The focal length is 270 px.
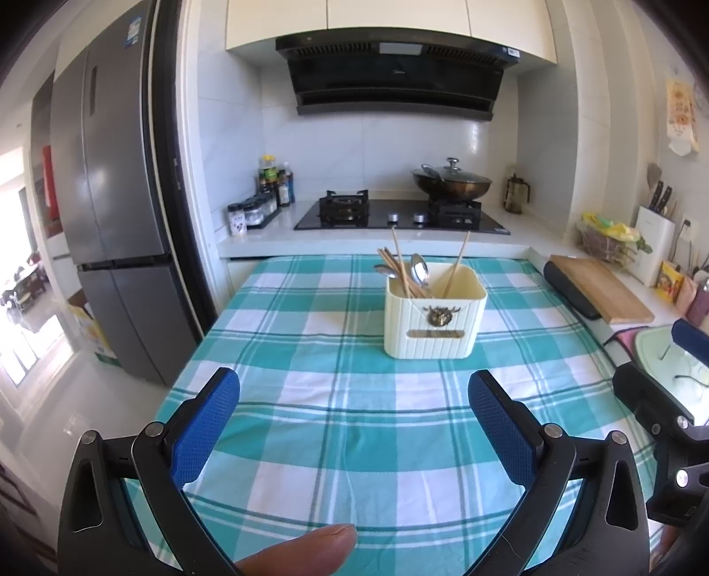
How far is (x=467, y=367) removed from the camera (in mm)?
427

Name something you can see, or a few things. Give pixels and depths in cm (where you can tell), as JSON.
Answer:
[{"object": "single chopstick", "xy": [457, 262]}, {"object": "teal checked cloth", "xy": [355, 421], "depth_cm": 35.4}, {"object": "fridge", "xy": [114, 222]}, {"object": "cream ribbed utensil holder", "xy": [436, 321], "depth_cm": 40.2}, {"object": "gas hob", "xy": [400, 214]}, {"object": "lidded wok", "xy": [451, 180], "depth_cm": 82.5}]

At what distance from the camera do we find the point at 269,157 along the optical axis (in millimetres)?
1087

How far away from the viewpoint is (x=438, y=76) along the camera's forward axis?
0.804m

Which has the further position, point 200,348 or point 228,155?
point 228,155

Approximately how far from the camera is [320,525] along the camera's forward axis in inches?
8.83

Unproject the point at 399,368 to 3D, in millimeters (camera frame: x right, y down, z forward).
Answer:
(78, 125, 439)

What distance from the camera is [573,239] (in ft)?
2.538

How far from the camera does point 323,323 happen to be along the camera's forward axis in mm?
549

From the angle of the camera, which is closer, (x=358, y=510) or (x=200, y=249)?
(x=358, y=510)

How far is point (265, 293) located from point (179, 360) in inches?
30.17

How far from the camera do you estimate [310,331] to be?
0.528m

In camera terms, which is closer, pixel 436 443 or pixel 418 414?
pixel 436 443

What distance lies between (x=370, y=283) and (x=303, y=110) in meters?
0.866

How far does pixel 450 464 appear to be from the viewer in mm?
284

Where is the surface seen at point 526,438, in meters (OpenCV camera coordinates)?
(0.053, 0.044, 0.062)

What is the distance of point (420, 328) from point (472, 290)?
0.396ft

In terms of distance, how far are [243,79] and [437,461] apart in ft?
4.336
